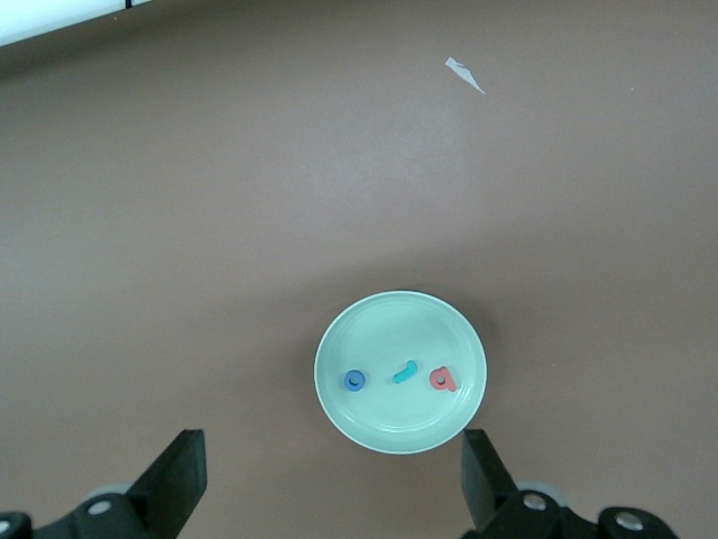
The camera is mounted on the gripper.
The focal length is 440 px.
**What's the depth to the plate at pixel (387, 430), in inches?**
approximately 20.7 in

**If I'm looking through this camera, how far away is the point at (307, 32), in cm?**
approximately 47.4 cm

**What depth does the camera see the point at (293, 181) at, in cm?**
approximately 49.7 cm

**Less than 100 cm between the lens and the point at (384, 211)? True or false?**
true

